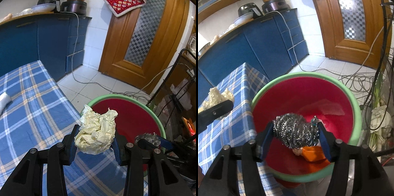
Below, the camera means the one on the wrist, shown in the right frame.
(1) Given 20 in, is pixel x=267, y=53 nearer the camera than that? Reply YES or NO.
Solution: NO
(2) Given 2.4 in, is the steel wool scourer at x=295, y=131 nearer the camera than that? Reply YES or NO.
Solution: NO
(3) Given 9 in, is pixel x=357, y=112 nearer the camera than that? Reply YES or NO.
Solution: YES
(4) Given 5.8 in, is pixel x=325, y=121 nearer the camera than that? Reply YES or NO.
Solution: NO
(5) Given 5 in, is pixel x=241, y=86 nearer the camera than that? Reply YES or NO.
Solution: NO
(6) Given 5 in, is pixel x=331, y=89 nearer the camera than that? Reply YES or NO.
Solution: NO
